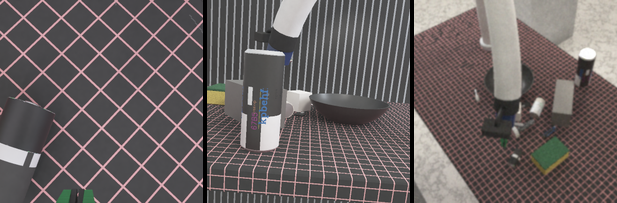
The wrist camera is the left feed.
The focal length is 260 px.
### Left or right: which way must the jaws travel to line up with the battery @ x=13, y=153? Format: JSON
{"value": "left"}

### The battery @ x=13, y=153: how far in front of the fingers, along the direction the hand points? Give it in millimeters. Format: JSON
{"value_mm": 19}

